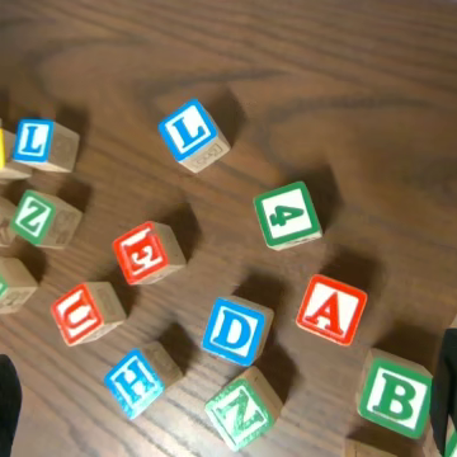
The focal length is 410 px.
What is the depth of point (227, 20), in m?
0.29
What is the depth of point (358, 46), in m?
0.26
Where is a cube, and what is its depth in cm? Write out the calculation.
Location: (245, 406)
Edges: (217, 429), (272, 389)
Size in pixels = √((272 − 217)² + (429 − 389)²) = 68 px
Physical size ≈ 3.9 cm
Depth = focal length × physical size ÷ size in pixels = 410 × 3.9 ÷ 68 = 23.5 cm
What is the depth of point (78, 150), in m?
0.31
